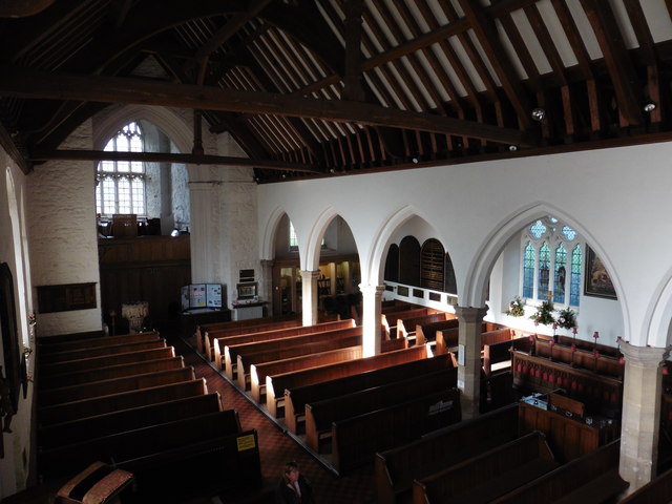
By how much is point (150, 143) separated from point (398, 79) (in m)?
12.8

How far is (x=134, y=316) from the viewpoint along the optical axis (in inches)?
525

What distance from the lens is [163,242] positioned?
15.8 m

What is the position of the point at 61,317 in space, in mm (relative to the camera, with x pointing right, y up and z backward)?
(-6468, -1546, -11867)

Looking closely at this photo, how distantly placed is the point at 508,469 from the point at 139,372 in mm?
6272

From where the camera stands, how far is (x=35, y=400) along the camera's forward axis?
7.20 meters

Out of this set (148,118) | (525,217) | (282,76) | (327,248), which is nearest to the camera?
(525,217)

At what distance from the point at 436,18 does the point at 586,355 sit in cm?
724

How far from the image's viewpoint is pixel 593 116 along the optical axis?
619 centimetres

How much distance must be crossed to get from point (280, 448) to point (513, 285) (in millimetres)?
8387

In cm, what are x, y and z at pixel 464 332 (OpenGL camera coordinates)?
(221, -138, -866)

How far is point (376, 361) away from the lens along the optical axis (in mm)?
9719

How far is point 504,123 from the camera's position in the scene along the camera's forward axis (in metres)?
7.24

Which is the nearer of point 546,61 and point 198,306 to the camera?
point 546,61

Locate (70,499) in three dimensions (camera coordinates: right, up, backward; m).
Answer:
(-1.41, -1.32, -2.69)

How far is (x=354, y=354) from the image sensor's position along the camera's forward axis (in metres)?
10.9

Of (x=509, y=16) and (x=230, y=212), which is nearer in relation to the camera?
(x=509, y=16)

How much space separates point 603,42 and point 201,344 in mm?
10635

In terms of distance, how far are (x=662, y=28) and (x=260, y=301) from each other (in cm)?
1224

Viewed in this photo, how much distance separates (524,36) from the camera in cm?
620

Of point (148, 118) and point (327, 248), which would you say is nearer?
point (148, 118)

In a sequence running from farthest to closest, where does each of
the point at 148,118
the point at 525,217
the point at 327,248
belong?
1. the point at 327,248
2. the point at 148,118
3. the point at 525,217

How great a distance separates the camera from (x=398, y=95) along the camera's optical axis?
27.2 feet
